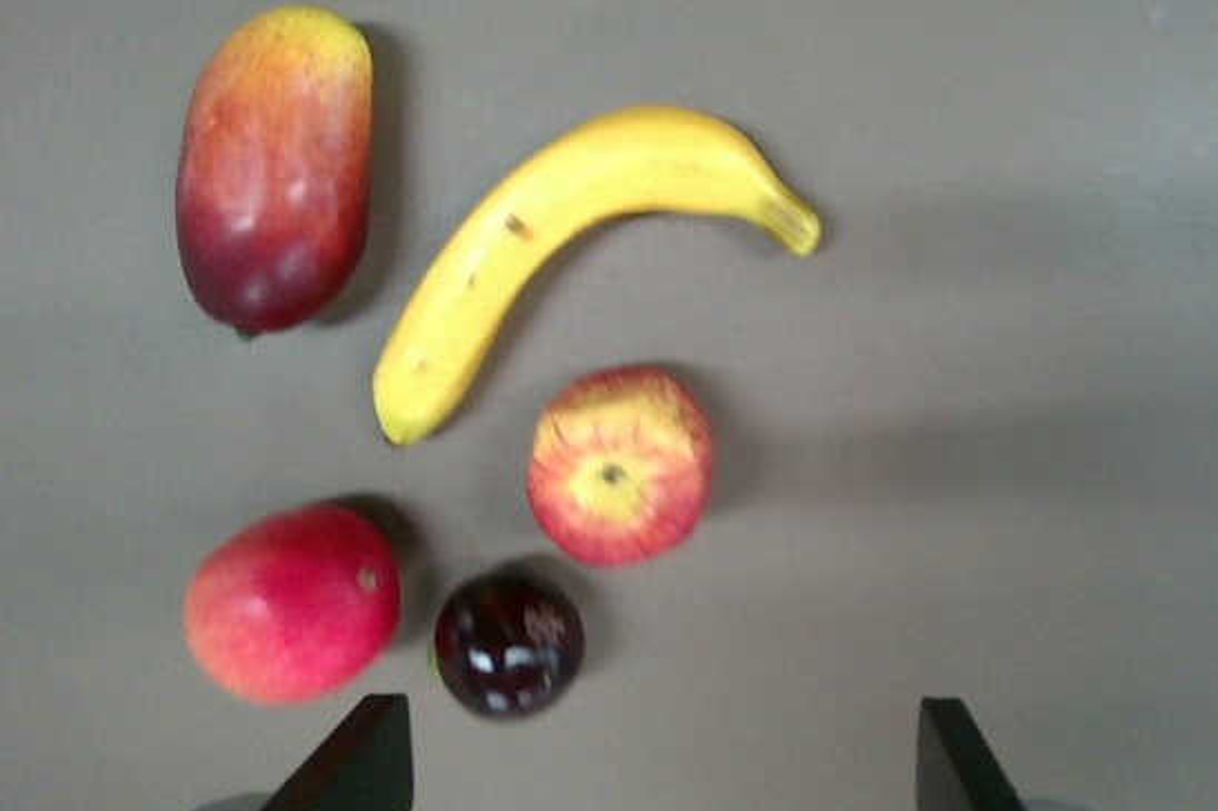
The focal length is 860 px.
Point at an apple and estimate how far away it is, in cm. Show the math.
Position in the image: (619, 463)
Endpoints: (530, 465), (712, 465)
Size in pixels = 712 - 530 = 182 px
Real size: about 6.5 cm
Depth = focal length * real size / size in pixels = 860 * 6.5 / 182 = 30.7 cm
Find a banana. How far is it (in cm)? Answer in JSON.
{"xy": [645, 158], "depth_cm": 30.7}
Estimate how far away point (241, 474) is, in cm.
37.8
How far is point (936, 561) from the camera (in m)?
0.367
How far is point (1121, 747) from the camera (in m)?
0.380
